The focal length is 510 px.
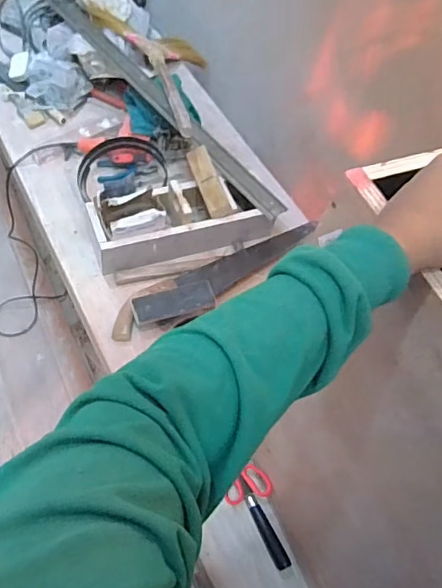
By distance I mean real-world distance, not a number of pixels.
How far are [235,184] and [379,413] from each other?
0.737 metres

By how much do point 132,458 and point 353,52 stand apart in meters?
1.113

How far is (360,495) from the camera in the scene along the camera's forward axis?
24.28 inches

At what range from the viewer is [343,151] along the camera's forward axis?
1248mm

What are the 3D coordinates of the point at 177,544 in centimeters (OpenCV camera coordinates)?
(-2.2, 12.3, 24.0)

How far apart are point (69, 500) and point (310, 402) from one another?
488 mm

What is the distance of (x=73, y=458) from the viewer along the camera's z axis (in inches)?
10.11

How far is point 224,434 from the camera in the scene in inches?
13.42

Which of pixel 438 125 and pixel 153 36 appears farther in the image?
pixel 153 36

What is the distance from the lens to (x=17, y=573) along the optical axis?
169mm

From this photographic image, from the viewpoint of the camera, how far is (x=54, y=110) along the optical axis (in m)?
1.327

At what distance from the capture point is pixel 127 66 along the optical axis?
1.280 metres

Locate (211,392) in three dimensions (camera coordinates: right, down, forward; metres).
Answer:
(-0.008, 0.065, 0.328)

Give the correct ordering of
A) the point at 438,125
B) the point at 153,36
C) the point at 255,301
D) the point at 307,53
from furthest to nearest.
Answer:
the point at 153,36, the point at 307,53, the point at 438,125, the point at 255,301

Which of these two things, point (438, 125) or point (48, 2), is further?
point (48, 2)

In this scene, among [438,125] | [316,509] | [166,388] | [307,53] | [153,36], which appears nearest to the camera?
[166,388]

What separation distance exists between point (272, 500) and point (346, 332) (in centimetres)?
59.0

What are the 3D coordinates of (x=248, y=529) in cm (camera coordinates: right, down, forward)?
(4.4, 41.0, 87.0)

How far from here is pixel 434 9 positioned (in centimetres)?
97.7

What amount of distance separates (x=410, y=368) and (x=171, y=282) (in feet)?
2.244

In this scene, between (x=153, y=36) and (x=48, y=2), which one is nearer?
(x=48, y=2)

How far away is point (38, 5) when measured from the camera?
4.578 ft

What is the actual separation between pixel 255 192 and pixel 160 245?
24.2cm
